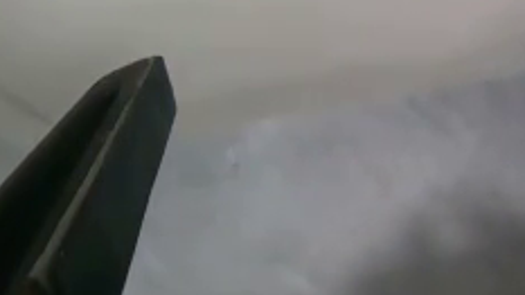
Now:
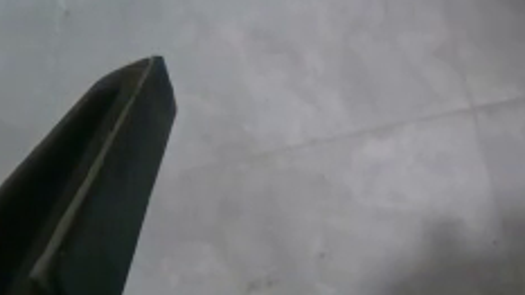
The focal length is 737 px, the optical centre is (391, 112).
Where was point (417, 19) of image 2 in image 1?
out of view
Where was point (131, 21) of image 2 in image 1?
[307, 183]
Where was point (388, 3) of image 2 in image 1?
out of view
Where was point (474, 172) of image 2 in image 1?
out of view
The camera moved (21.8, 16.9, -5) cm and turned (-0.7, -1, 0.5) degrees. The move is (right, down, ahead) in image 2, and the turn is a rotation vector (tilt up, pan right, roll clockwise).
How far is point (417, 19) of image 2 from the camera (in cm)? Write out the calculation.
In image 1: out of view, so can't triangulate
Depth: about 83.3 cm
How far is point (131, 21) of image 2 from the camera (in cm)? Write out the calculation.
In image 1: (307, 183)
Lens distortion: small
Corrected for the turn = (307, 183) rotated by (0.7, 1, -0.5) degrees = (321, 174)
Parallax in x = 321 - 131 = 190 px
Pixels from centre = 321 - 391 = -70 px
Depth = (focal length * move right - pixels from centre * move ahead) / parallax = (737 * 21.8 - (-70) * (-5)) / 190 = (16066.6 - 350) / 190 = 15716.6 / 190 = 82.7 cm
